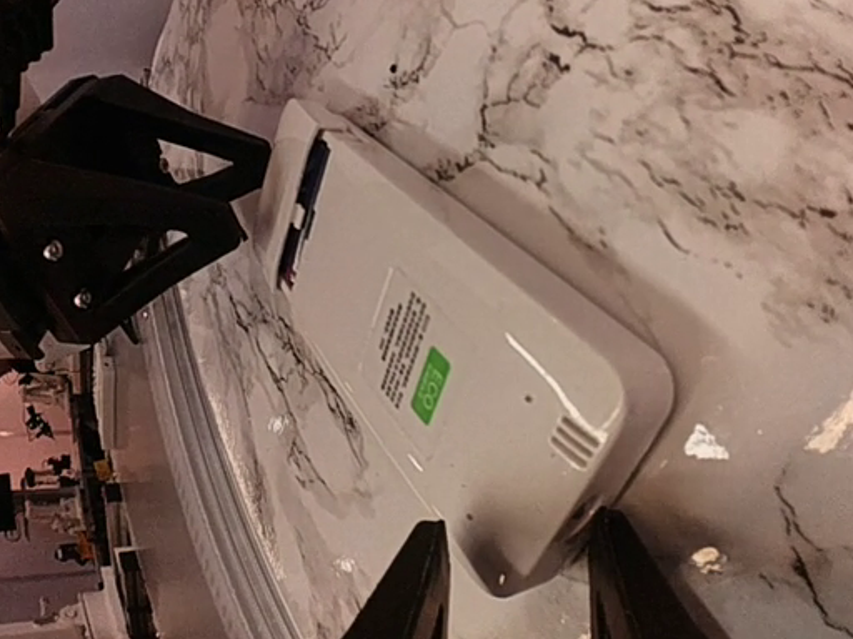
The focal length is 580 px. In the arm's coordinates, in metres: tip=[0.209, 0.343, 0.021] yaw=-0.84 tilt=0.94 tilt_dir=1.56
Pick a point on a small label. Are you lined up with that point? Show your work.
Small label: pixel (437, 368)
Where the gripper would land if lowered straight down: (519, 539)
Gap right in the picture ≈ -0.017 m
Gap up in the picture ≈ 0.031 m
Picture right, in the arm's axes = (cos(yaw), sin(yaw)) = (cos(-0.84), sin(-0.84)) = (0.667, -0.745)
Picture up, in the arm's axes = (-sin(yaw), cos(yaw)) = (0.745, 0.667)
Move = gap right × picture right + gap up × picture up = -0.017 × (0.667, -0.745) + 0.031 × (0.745, 0.667) = (0.012, 0.033) m
Target = tip + move = (0.209, 0.343) + (0.012, 0.033) = (0.221, 0.376) m
Length of the move = √(0.012² + 0.033²) = 0.035 m
Lined up (within 0.02 m)? 0.035 ≥ 0.02, so no
